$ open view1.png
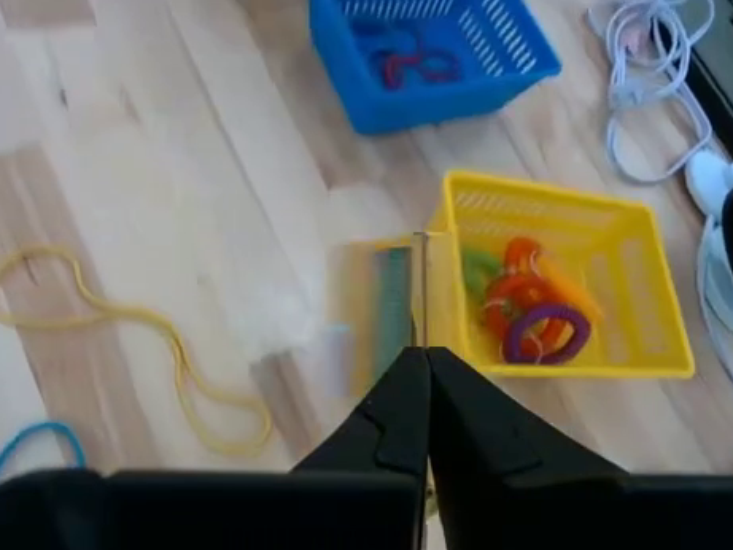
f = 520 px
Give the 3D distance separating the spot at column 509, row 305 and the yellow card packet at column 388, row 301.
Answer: 2.9 inches
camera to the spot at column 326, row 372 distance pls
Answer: 11.0 inches
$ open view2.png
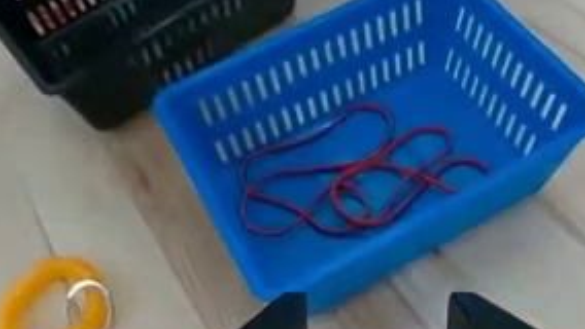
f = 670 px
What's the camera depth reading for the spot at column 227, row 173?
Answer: 12.7 inches
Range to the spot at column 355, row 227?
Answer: 11.7 inches
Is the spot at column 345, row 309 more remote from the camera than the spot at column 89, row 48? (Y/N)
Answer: N
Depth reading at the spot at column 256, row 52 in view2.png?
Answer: 11.7 inches
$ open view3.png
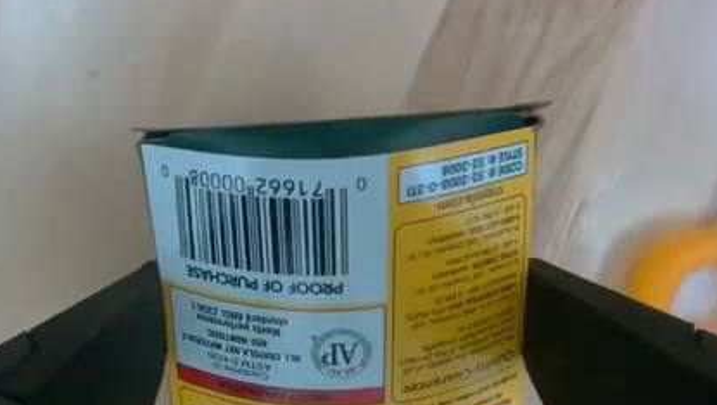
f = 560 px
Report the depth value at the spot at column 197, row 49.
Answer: 4.5 inches
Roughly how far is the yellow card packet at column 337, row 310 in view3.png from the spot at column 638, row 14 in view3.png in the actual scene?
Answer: 4.3 inches
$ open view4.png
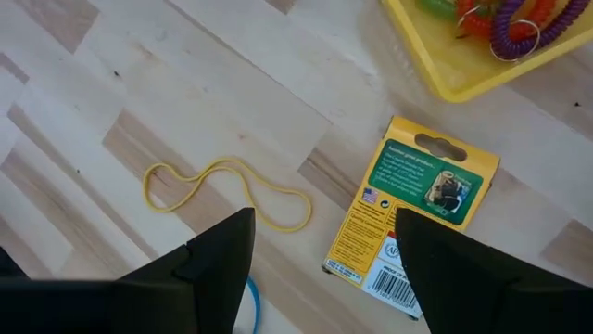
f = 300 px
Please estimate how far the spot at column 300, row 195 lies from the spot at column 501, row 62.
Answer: 6.2 inches
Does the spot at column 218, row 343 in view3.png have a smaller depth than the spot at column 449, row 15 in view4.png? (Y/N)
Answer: Y
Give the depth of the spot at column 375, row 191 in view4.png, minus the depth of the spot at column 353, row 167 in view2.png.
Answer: -4.7 inches
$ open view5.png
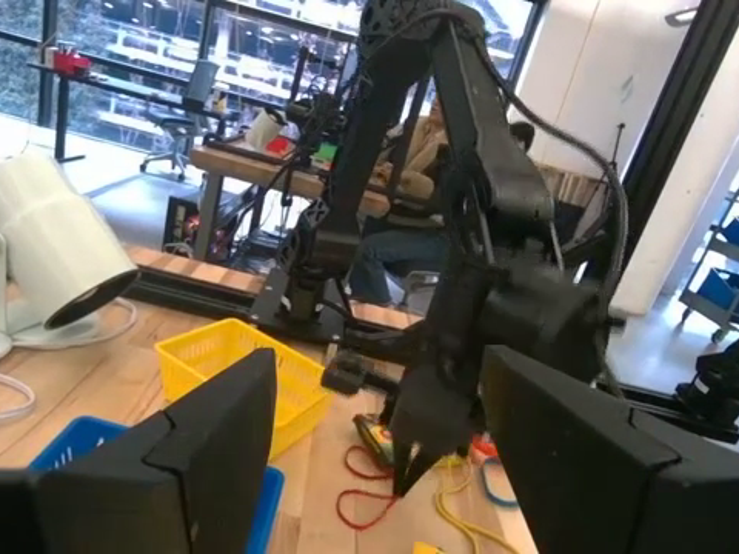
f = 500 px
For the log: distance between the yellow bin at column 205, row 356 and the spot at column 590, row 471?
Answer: 19.1 inches
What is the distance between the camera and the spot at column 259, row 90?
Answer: 155.1 inches
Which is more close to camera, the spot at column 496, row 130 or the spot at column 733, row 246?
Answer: The spot at column 496, row 130
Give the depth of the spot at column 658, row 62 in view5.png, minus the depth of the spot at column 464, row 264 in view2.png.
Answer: 138.8 inches
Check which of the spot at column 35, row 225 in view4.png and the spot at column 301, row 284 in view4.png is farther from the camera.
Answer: The spot at column 35, row 225 in view4.png
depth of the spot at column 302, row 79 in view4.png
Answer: 8.7 inches
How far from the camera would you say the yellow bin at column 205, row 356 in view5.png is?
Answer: 20.0 inches
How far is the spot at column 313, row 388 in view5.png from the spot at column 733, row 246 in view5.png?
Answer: 174.2 inches
